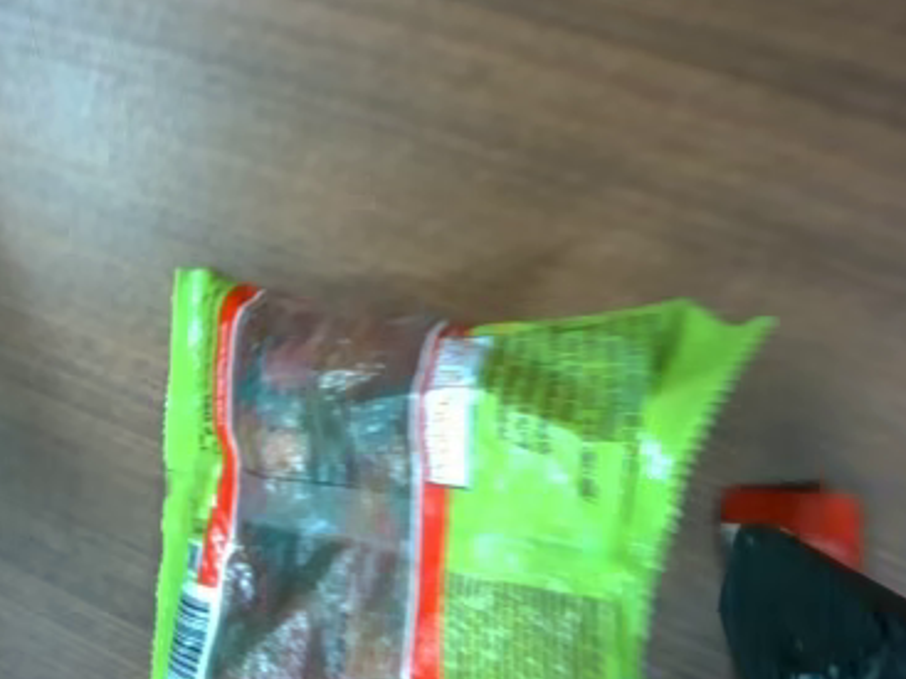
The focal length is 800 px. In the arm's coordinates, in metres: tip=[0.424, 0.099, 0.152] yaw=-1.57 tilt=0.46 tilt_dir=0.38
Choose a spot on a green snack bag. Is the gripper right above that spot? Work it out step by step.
Green snack bag: at (425, 467)
Where the gripper would land: (417, 406)
Gap right in the picture: about 0.002 m
Gap up in the picture: about -0.015 m
Picture right, in the arm's axes = (cos(yaw), sin(yaw)) = (cos(-1.57), sin(-1.57)) = (0.001, -1.000)
Picture up, in the arm's axes = (-sin(yaw), cos(yaw)) = (1.000, 0.001)
Move = gap right * picture right + gap up * picture up = 0.002 * (0.001, -1.000) + (-0.015) * (1.000, 0.001) = (-0.015, -0.002) m
Goal = tip + move = (0.424, 0.099) + (-0.015, -0.002) = (0.409, 0.097) m
Length of the move = sqrt((-0.015)^2 + (-0.002)^2) = 0.015 m
Lined up (within 0.02 m)? 0.015 < 0.02, so yes
